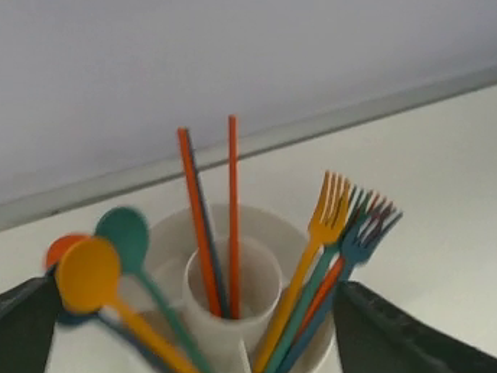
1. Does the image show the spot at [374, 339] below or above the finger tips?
below
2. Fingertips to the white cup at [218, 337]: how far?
208 millimetres
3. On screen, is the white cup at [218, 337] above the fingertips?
no
